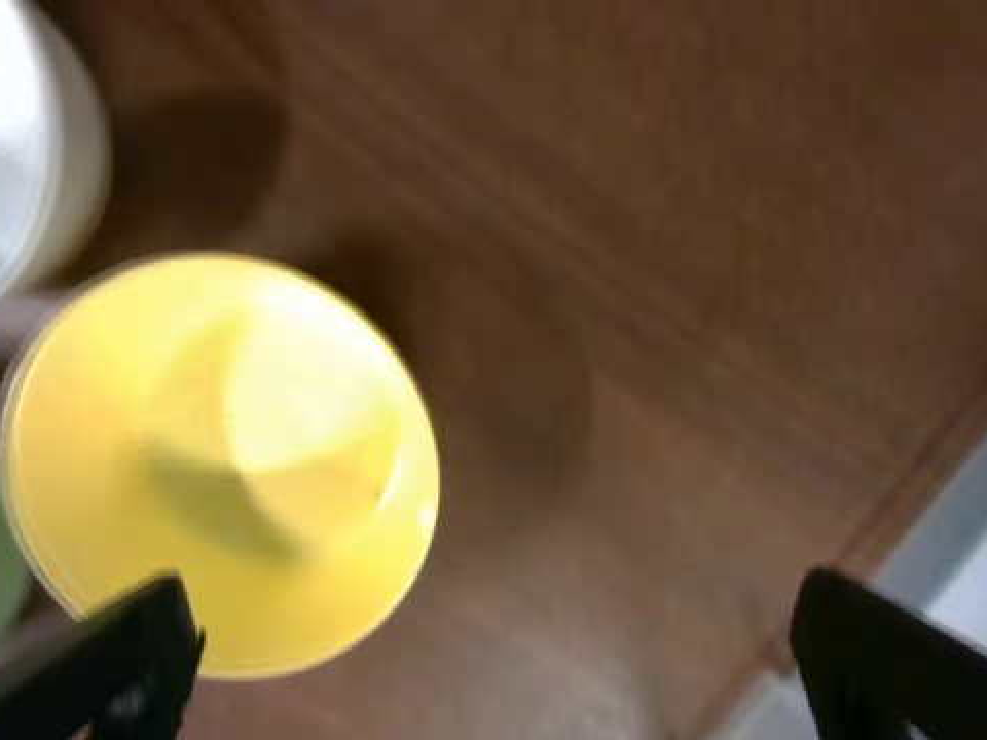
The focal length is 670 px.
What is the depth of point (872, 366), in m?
0.223
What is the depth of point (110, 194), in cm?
21.4
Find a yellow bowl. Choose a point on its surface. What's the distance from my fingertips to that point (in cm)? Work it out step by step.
Where the fingertips would meet: at (493, 608), depth ≈ 9.5 cm
Yellow bowl: at (218, 445), depth ≈ 22.4 cm
Ahead = object depth - fingertip depth = 22.4 - 9.5 = 12.9 cm
Right of the fingertips ≈ -9.4 cm
Down from the fingertips ≈ -0.9 cm
Total distance = √(ahead² + right² + down²) = √(12.9² + (-9.4)² + (-0.9)²) = 16.0 cm
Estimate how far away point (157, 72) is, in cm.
20.7
